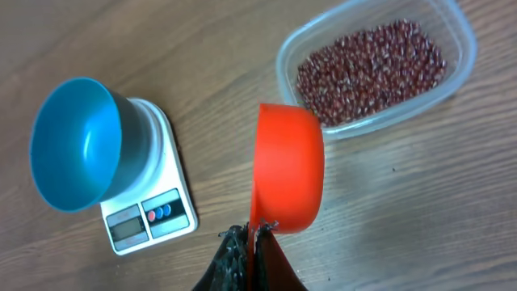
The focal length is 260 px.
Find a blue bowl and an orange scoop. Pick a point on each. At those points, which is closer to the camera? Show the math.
Blue bowl: pixel (90, 137), depth ~ 39.0 cm
Orange scoop: pixel (289, 156), depth ~ 9.7 cm
Comparison: 9.7 < 39.0
Closer: orange scoop
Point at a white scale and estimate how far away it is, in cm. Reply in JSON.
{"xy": [148, 214], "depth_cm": 36.8}
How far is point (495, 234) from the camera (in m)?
0.243
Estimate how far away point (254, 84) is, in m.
0.351
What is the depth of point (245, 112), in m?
0.352
